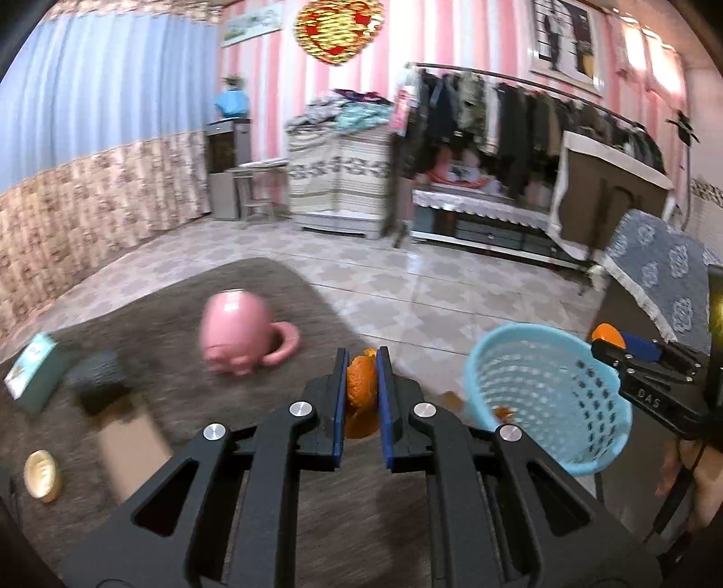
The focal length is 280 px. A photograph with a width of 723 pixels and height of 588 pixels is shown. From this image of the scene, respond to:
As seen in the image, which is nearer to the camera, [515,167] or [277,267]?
[277,267]

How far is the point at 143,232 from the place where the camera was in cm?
197.7

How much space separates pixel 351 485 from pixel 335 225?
200.4 cm

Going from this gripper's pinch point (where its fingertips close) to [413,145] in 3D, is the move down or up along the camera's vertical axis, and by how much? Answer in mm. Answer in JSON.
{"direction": "up", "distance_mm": 926}

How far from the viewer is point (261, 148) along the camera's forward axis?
2.422m

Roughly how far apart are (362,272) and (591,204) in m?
1.525

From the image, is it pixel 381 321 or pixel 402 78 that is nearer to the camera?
pixel 381 321

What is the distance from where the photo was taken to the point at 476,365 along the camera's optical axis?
0.292m

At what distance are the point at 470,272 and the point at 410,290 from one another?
1.595 ft

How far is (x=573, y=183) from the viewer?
1.229 metres

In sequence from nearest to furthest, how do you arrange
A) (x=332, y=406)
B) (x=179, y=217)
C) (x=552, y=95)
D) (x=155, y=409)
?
(x=332, y=406) → (x=155, y=409) → (x=552, y=95) → (x=179, y=217)

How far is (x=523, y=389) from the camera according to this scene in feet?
1.289

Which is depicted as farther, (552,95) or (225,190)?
(225,190)

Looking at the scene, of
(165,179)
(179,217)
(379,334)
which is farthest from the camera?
(179,217)

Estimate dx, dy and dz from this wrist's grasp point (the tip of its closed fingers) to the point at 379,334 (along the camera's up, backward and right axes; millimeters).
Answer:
(-153, -993, 72)

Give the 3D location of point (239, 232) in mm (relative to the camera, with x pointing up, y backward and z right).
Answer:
(470, -2206, -1048)

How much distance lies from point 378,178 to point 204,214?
2.017 meters

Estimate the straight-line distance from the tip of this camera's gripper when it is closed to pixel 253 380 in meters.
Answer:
0.179

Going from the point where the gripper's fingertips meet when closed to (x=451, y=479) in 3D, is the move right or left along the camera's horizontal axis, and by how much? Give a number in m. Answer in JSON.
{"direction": "right", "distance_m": 0.020}

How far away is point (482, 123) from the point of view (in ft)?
4.666

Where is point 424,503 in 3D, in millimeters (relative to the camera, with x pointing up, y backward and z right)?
(-160, -158, 46)

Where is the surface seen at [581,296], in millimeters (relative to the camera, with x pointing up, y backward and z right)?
(-61, -1424, 1452)

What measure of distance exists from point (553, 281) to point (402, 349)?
1.327 m

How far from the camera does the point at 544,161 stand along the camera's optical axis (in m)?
1.410

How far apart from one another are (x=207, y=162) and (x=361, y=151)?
5.600 ft

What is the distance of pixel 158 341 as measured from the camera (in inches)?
11.31

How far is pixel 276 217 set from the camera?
2494 mm
